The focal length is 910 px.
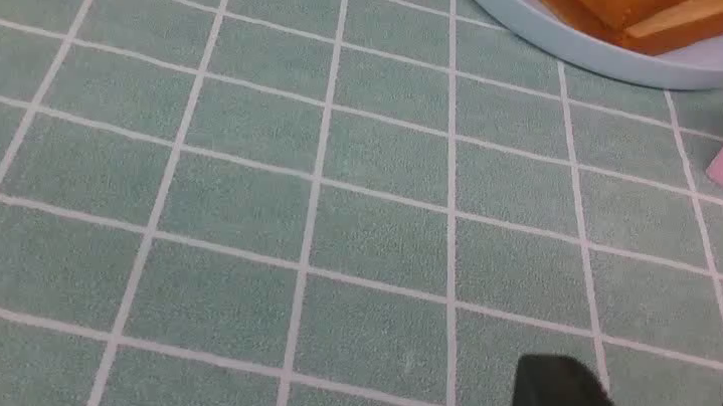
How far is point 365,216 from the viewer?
0.291 meters

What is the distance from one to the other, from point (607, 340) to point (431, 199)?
71mm

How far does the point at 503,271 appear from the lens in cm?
29.1

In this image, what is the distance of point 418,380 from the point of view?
253mm

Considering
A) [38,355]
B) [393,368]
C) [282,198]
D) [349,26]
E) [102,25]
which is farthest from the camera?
[349,26]

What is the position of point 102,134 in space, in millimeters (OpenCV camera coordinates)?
(-83, -22, 285)

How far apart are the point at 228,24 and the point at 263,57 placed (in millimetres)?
22

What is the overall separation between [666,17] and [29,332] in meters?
0.290

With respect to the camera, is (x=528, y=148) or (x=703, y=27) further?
(x=703, y=27)

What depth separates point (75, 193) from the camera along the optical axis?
0.265 metres

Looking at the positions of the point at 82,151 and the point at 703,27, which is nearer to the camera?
the point at 82,151

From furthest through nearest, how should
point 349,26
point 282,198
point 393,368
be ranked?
point 349,26 > point 282,198 > point 393,368

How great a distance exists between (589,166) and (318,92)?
0.104 meters

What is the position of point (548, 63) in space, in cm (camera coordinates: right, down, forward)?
(7.7, -5.8, 38.1)

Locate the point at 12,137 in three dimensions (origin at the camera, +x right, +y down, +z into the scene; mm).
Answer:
(-107, -20, 274)

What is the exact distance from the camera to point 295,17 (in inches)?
14.10

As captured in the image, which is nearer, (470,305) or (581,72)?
(470,305)

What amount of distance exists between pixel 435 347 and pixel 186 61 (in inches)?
5.43

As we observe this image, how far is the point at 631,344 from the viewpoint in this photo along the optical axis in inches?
11.19

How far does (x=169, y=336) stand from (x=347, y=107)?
0.121 meters

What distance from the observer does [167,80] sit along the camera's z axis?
0.312 m

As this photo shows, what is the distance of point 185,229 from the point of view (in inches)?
10.51

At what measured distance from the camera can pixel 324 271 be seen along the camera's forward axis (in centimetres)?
27.0
